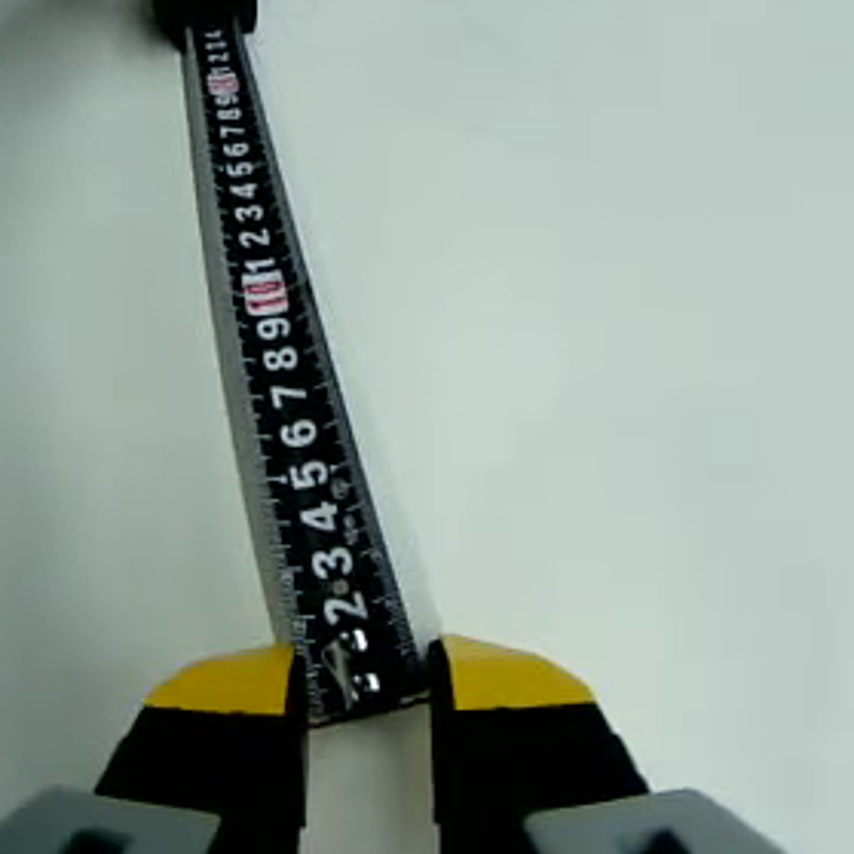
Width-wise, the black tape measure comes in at 2.6 centimetres.
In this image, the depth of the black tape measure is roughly 12.1 centimetres.
